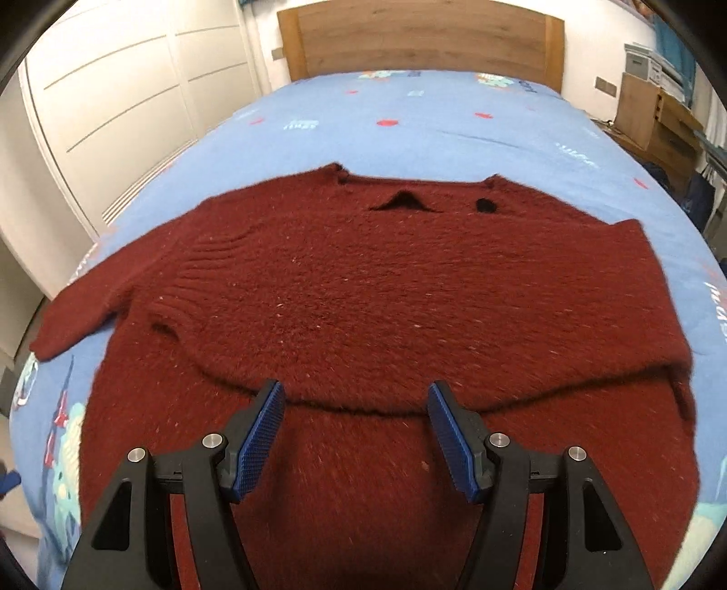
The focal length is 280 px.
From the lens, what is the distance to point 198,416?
146 millimetres

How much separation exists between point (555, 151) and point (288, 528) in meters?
0.604

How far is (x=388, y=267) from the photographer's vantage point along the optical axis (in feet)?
0.589

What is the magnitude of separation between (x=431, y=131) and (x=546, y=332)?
40.3 centimetres

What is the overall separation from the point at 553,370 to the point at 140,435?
0.868 ft

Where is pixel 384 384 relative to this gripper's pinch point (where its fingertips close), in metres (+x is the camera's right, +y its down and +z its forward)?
(0.012, 0.001, 0.011)

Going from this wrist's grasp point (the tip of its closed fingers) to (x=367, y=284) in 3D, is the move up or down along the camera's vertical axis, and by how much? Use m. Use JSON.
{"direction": "up", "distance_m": 0.053}

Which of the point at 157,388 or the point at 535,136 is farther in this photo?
the point at 535,136

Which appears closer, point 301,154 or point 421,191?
point 421,191

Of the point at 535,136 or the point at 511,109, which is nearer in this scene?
the point at 535,136

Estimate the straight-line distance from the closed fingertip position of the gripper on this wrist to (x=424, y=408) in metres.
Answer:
0.034

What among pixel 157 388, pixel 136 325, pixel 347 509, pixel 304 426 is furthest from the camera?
pixel 136 325

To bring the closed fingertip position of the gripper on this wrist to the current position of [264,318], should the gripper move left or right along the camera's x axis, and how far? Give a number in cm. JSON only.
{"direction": "left", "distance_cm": 6.1}

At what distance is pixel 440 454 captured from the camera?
120 millimetres

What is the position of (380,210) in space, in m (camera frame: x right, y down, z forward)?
(0.018, -0.087, 0.233)

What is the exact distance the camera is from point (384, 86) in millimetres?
715

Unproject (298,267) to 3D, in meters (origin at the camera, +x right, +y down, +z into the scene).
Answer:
(-0.042, -0.030, 0.190)

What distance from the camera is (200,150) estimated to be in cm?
53.3

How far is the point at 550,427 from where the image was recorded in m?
0.115

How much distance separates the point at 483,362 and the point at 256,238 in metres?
0.192

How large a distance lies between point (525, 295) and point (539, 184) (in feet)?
0.761

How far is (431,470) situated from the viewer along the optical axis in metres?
0.116

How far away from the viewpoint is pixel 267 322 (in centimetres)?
16.9

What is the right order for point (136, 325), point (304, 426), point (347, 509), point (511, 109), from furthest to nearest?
point (511, 109) → point (136, 325) → point (304, 426) → point (347, 509)

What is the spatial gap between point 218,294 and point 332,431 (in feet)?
0.419

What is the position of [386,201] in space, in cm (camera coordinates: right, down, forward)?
(2.4, -9.6, 23.3)

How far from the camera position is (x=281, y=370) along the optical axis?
151mm
